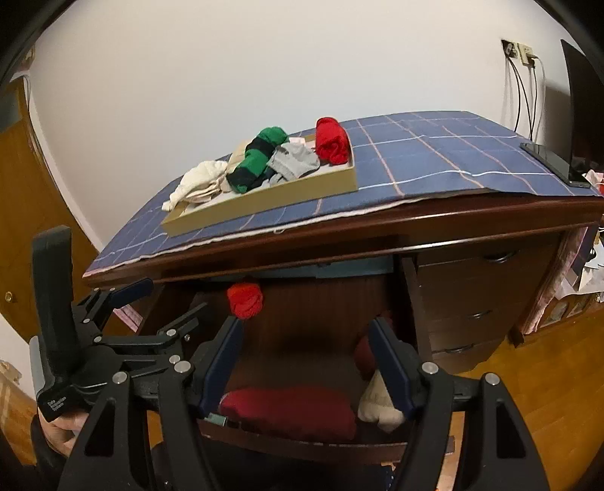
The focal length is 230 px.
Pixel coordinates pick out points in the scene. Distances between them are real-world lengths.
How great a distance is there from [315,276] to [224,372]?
29.1 cm

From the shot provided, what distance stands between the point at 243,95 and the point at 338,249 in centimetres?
62.1

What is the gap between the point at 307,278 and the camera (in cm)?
37.0

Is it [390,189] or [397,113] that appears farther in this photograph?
[397,113]

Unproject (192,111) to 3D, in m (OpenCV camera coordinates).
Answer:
(-0.368, -0.476, 0.607)

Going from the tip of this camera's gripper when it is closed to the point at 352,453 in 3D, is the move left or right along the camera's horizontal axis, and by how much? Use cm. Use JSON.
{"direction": "right", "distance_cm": 3.1}

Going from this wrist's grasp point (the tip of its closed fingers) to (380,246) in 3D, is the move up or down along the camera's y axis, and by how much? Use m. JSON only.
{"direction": "up", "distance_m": 0.046}

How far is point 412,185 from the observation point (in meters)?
0.226

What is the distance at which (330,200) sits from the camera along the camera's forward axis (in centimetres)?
24.2

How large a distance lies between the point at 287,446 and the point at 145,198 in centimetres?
110.6

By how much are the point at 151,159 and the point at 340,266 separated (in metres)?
0.866

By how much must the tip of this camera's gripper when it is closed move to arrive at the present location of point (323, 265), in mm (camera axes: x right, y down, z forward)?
(27, -23, 203)

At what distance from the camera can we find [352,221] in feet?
0.701

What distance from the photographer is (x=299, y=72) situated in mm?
514

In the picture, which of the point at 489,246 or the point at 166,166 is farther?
the point at 166,166

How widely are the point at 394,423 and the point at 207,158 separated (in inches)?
34.04

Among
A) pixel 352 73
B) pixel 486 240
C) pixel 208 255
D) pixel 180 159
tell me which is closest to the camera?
pixel 486 240

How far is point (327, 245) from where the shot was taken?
23.2cm

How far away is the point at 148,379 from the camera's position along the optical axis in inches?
2.54

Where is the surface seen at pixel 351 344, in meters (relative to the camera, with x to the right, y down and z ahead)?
(0.058, 0.108, 0.271)

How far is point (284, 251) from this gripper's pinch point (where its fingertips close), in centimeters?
12.5

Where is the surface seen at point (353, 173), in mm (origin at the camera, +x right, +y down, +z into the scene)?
(52, -87, 234)

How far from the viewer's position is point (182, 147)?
27.70 inches

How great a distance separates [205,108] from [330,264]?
0.656 m

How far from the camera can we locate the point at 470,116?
1.462ft

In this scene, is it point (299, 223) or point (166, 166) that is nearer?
point (299, 223)

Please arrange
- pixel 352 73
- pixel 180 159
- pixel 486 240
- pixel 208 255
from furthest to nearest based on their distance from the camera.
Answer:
pixel 180 159 → pixel 352 73 → pixel 208 255 → pixel 486 240
